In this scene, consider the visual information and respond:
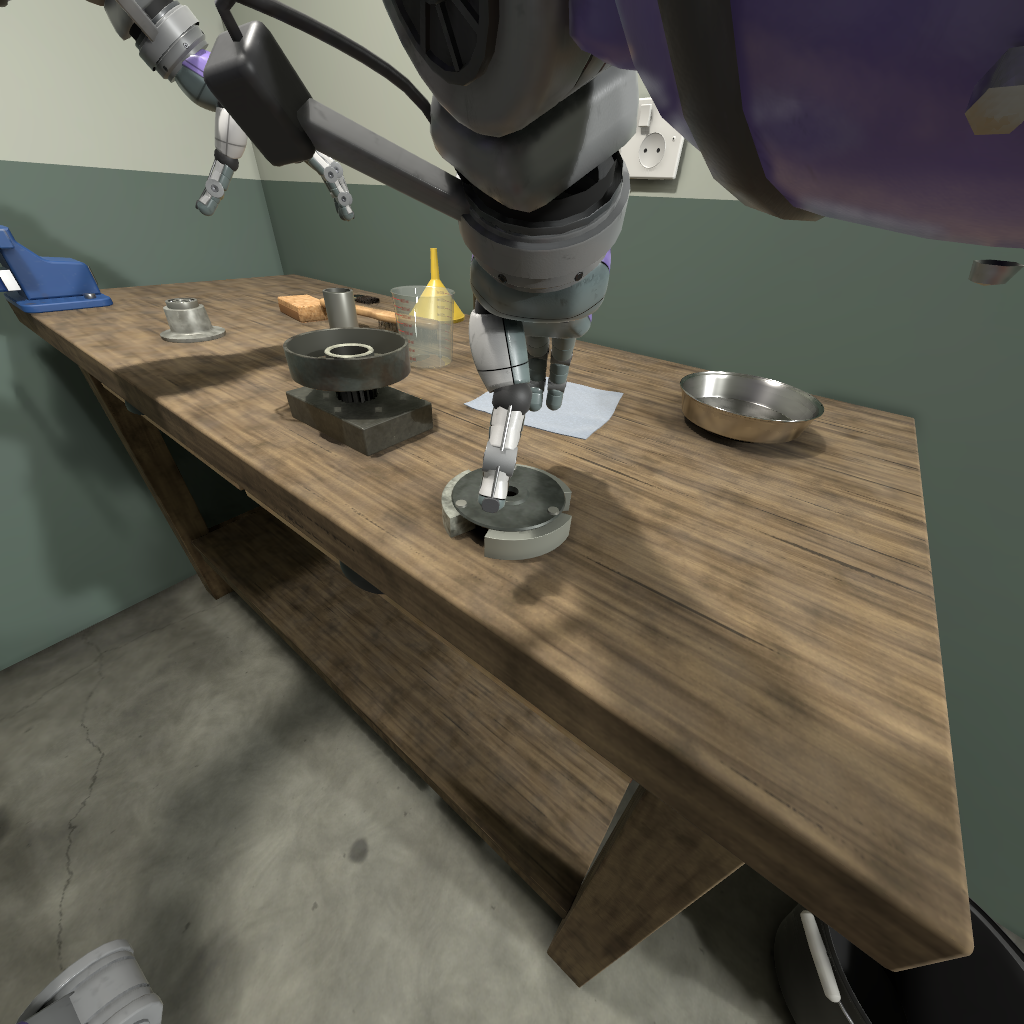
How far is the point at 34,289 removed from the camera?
75.6cm

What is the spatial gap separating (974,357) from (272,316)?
1.093 metres

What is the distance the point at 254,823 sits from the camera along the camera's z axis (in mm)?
876

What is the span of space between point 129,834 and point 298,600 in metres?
0.542

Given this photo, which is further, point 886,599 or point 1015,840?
point 1015,840

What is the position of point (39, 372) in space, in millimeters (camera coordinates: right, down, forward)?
(-1101, -325, 960)

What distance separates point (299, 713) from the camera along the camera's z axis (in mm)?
1065

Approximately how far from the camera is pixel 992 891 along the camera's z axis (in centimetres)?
78.5

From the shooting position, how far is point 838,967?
56.7 cm

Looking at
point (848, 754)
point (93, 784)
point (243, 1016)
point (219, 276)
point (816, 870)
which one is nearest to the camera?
point (816, 870)

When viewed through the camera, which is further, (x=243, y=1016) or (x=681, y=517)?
(x=243, y=1016)

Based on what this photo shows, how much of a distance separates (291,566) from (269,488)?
0.881 m

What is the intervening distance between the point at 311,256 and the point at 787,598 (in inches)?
54.94

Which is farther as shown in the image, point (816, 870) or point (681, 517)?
point (681, 517)

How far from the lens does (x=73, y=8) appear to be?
0.809 meters

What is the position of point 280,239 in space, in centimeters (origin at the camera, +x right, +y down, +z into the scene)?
(-68.0, -80.1, 121.1)

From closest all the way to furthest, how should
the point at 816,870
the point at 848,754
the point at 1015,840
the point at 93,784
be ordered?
1. the point at 816,870
2. the point at 848,754
3. the point at 1015,840
4. the point at 93,784

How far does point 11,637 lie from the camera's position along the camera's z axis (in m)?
1.107

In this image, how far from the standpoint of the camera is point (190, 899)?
30.62 inches

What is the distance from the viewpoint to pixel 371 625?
999 mm

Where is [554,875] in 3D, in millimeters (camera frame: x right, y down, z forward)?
(66, 567, 643)

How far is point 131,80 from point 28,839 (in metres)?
1.614

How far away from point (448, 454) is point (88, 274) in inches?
37.34
